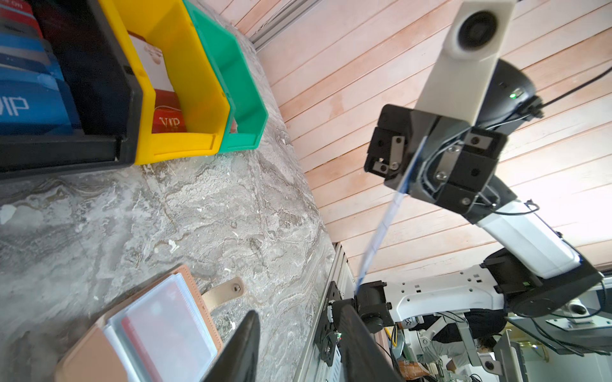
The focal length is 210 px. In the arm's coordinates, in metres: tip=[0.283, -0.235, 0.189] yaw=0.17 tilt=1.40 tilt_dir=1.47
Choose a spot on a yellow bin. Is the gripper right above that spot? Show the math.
Yellow bin: pixel (185, 146)
Going straight down, the gripper lands at: (109, 365)
Offset right in the picture ~ -0.040 m, ignoring height (the point only appears right of the landing spot because of the viewpoint)
Offset up in the picture ~ 0.189 m
Picture right, in the arm's axes = (cos(yaw), sin(yaw)) = (cos(0.17), sin(0.17)) = (0.986, 0.169)
Picture up, in the arm's axes = (-sin(yaw), cos(yaw)) = (-0.169, 0.986)
Move = offset right * picture right + offset up * picture up = -0.040 * (0.986, 0.169) + 0.189 * (-0.169, 0.986) = (-0.071, 0.180) m
New position = tip + move = (0.283, -0.235) + (-0.071, 0.180) = (0.212, -0.055) m
Distance to move = sqrt((-0.071)**2 + 0.180**2) = 0.193 m
Lined up (within 0.02 m)? 0.193 >= 0.02, so no
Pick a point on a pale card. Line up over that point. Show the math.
Pale card: pixel (151, 62)
Going straight down, the gripper lands at: (109, 365)
Offset right in the picture ~ -0.118 m, ignoring height (the point only appears right of the landing spot because of the viewpoint)
Offset up in the picture ~ 0.274 m
Picture right, in the arm's axes = (cos(yaw), sin(yaw)) = (cos(0.17), sin(0.17)) = (0.986, 0.169)
Picture up, in the arm's axes = (-sin(yaw), cos(yaw)) = (-0.169, 0.986)
Move = offset right * picture right + offset up * picture up = -0.118 * (0.986, 0.169) + 0.274 * (-0.169, 0.986) = (-0.163, 0.250) m
New position = tip + move = (0.283, -0.235) + (-0.163, 0.250) = (0.120, 0.015) m
Distance to move = sqrt((-0.163)**2 + 0.250**2) = 0.298 m
Lined up before the move (within 0.02 m)? 0.298 >= 0.02, so no
